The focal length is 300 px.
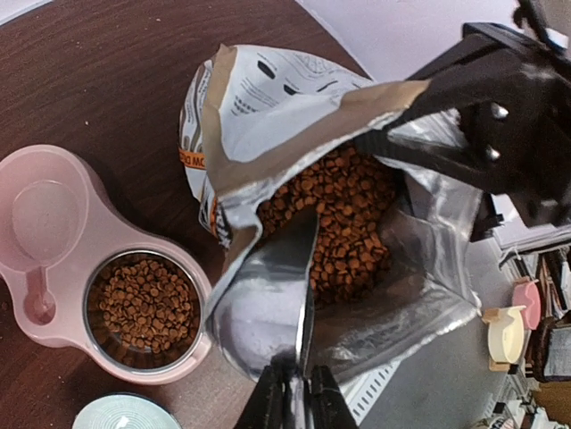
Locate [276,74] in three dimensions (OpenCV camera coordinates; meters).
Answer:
(-0.012, -0.105, 0.195)

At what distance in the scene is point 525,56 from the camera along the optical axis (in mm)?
83

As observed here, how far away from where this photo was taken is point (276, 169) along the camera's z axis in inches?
3.99

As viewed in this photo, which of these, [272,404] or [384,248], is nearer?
[272,404]

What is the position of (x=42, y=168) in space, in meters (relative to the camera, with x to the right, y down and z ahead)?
(-0.269, -0.059, 0.240)

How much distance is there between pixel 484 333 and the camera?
1.762 feet

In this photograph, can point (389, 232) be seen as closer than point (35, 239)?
Yes

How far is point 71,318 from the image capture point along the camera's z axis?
8.19 inches

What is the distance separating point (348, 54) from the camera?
1.864 feet

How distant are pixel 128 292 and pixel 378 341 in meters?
0.229

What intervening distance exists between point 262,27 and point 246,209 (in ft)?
1.707

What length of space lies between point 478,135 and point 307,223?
87 mm

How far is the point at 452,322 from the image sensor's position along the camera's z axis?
157mm

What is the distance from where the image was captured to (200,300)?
0.277 metres

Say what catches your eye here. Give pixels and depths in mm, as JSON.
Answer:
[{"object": "shiny metal scoop", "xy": [263, 308], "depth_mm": 98}]

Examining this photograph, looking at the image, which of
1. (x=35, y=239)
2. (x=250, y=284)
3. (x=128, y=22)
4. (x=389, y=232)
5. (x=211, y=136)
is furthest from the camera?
(x=128, y=22)

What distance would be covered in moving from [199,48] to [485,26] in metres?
0.418

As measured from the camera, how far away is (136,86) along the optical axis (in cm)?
34.1
